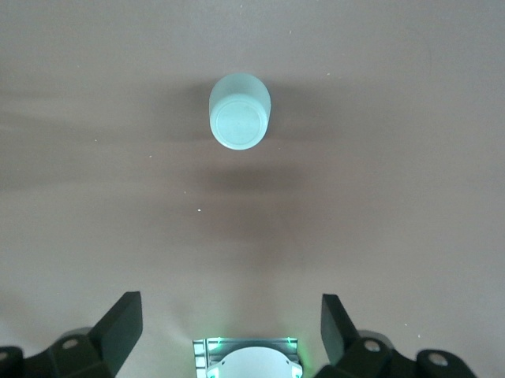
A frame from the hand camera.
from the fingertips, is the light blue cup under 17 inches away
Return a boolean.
True
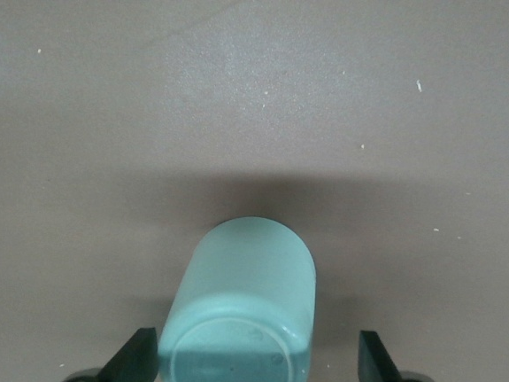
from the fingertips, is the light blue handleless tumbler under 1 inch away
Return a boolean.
False
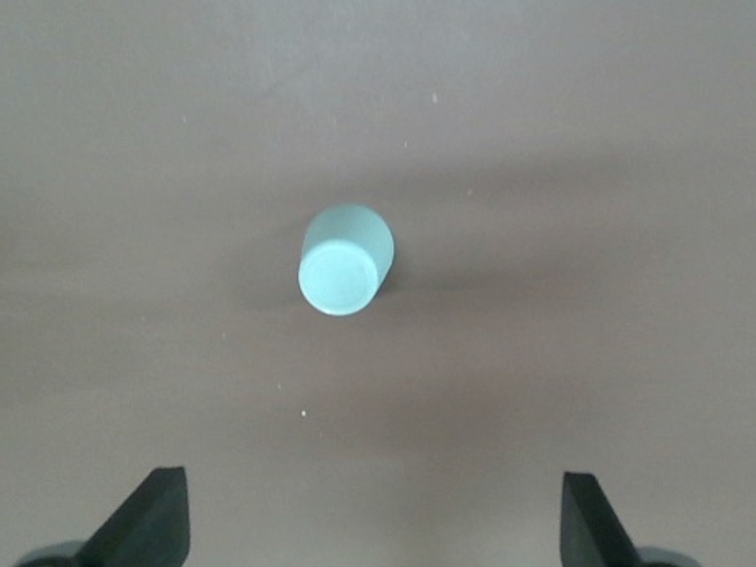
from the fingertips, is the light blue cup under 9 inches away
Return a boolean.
False
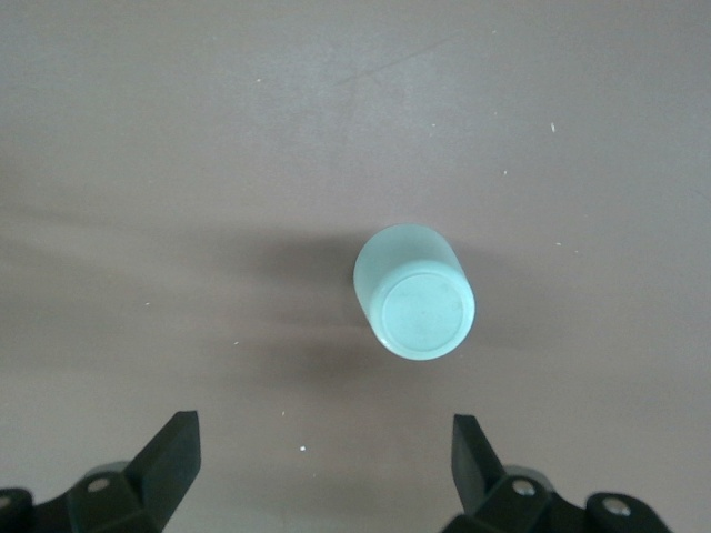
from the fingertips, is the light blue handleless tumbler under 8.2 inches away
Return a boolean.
True
